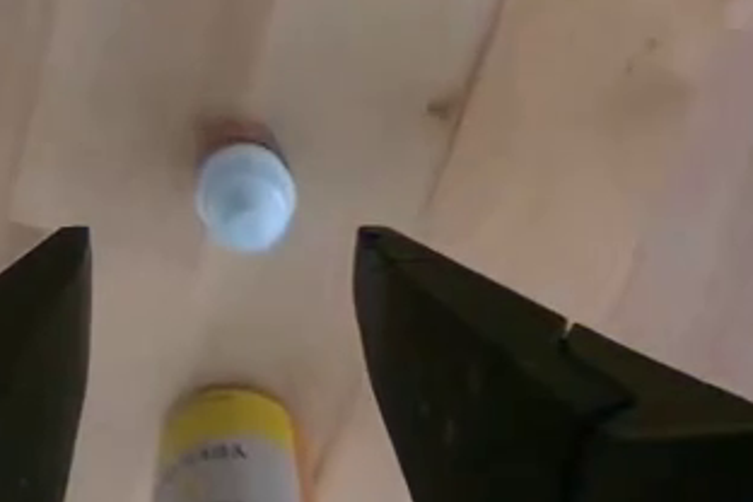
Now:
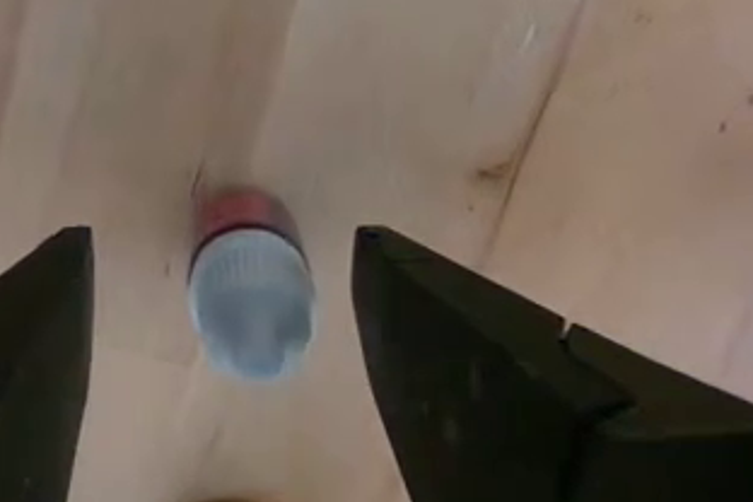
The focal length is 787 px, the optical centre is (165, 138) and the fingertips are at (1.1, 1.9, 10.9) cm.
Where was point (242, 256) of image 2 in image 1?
[239, 164]
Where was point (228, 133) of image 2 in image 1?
[228, 76]
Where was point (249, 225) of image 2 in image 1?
[245, 141]
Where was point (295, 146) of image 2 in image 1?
[284, 83]
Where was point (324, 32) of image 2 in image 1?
out of view
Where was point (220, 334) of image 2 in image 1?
[221, 218]
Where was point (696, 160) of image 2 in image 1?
[607, 97]
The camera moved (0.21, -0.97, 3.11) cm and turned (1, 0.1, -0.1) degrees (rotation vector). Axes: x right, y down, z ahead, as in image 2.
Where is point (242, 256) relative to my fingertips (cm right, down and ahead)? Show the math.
In image 1: (239, 164)
Lens distortion: small
Without the rotation = (239, 164) rotated by (-1, -0.1, 0.1) degrees = (238, 178)
Disparity in y = 178 - 256 = -78 px
Pixels from centre = 178 - 138 = 40 px
Depth = (focal length · move down - pixels from centre · move ahead) / disparity = (787 · (-0.97) - 40 · 3.11) / (-78) = (-763.39 - 124.4) / (-78) = -887.79 / (-78) = 11.4 cm
Right of the camera = (x - centre x) · depth / focal length = (242 - 165) · 11.4 / 787 = 1.1 cm
Down from the camera = (y - centre y) · depth / focal length = (256 - 138) · 11.4 / 787 = 1.7 cm
From the fingertips = (right, down, depth) - fingertips = (1.1, 1.7, 11.4) - (1.1, 1.9, 10.9) = (0.0, -0.2, 0.5) cm
Between the fingers? maybe
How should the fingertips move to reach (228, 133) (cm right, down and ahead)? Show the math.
In image 1: (228, 76)
Lens distortion: small
Without the rotation = (228, 76) rotated by (-1, -0.1, 0.1) degrees = (227, 90)
Disparity in y = 90 - 133 = -43 px
Pixels from centre = 90 - 138 = -48 px
Depth = (focal length · move down - pixels from centre · move ahead) / disparity = (787 · (-0.97) - (-48) · 3.11) / (-43) = (-763.39 - (-149.28)) / (-43) = -614.11 / (-43) = 14.3 cm
Right of the camera = (x - centre x) · depth / focal length = (228 - 165) · 14.3 / 787 = 1.1 cm
Down from the camera = (y - centre y) · depth / focal length = (133 - 138) · 14.3 / 787 = -0.1 cm
From the fingertips = (right, down, depth) - fingertips = (1.1, -0.1, 14.3) - (1.1, 1.9, 10.9) = (0.0, -2.0, 3.4) cm
Between the fingers? no
